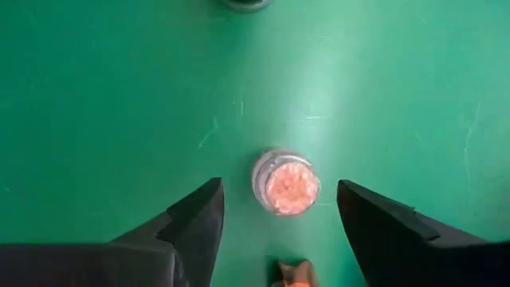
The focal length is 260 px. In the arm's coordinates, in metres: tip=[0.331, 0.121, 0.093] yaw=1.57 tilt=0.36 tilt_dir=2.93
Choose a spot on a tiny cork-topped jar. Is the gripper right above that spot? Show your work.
Tiny cork-topped jar: at (284, 182)
Spot straight below the gripper: (269, 175)
Gap right in the image: about 0.009 m
Gap up in the image: about -0.004 m
Image right, in the arm's axes = (cos(yaw), sin(yaw)) = (cos(1.57), sin(1.57)) = (0.001, 1.000)
Image up, in the arm's axes = (-sin(yaw), cos(yaw)) = (-1.000, 0.001)
Move = gap right * image right + gap up * image up = 0.009 * (0.001, 1.000) + (-0.004) * (-1.000, 0.001) = (0.004, 0.009) m
Goal = tip + move = (0.331, 0.121) + (0.004, 0.009) = (0.335, 0.130) m
Distance to move = sqrt(0.004^2 + 0.009^2) = 0.010 m
Lined up (within 0.02 m)? 0.010 < 0.02, so yes
